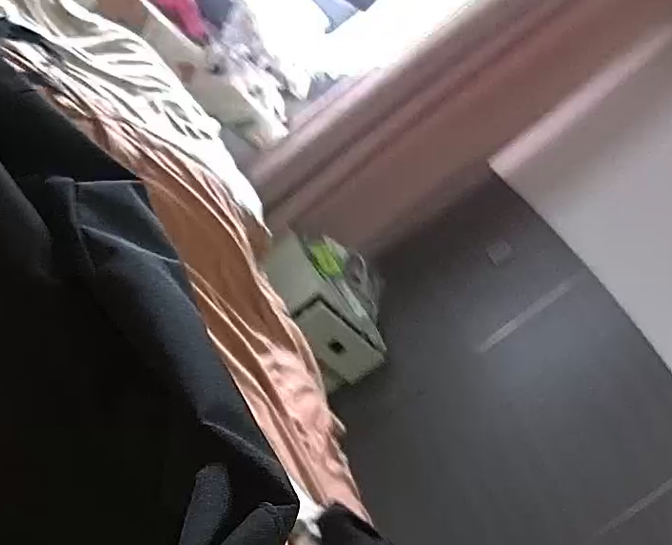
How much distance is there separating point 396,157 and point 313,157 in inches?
12.33

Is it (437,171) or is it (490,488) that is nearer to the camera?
(490,488)

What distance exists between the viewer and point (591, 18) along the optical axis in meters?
1.930

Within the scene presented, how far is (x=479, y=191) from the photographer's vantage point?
227.2 cm

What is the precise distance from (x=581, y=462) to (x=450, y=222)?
1065 mm

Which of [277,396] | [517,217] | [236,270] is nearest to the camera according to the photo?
[277,396]

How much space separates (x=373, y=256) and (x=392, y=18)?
0.942m

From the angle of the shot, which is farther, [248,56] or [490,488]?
[248,56]

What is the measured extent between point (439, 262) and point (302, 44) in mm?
976

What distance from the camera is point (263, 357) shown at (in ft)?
3.207

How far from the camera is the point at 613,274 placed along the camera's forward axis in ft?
5.893

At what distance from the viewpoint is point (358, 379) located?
2.081m

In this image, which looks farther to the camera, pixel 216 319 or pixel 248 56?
pixel 248 56

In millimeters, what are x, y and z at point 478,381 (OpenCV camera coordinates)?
(468, 336, 1836)

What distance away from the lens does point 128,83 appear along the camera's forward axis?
119.4 centimetres

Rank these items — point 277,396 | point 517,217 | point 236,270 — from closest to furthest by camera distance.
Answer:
point 277,396, point 236,270, point 517,217

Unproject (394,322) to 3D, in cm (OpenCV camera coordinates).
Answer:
(21.7, 18.1, 214.3)

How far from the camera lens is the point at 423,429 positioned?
1.842 m

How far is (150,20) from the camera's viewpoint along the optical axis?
1.594 m

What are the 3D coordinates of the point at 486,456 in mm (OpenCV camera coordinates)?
(476, 534, 1679)

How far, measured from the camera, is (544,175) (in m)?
2.169

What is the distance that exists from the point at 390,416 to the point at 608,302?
83.2 cm

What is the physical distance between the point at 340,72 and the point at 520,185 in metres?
0.804
